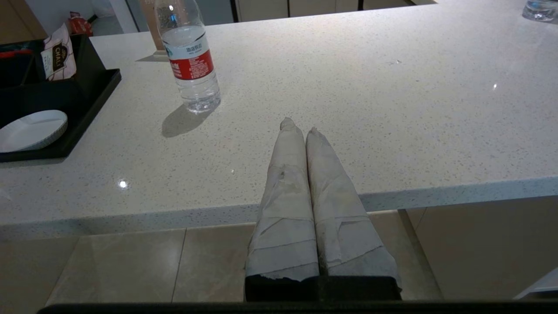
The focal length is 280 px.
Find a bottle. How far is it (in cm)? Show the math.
Position in the image: (179, 20)
Edges: (169, 59), (208, 48)
Span in pixels = √((208 - 169)² + (59 - 48)²) = 41 px
Physical span ≈ 5.9 cm
Distance from the camera = focal length × physical span / span in pixels = 280 × 5.9 / 41 = 40.3 cm
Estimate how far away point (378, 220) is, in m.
1.273
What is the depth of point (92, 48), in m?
0.514
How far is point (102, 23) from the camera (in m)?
3.129
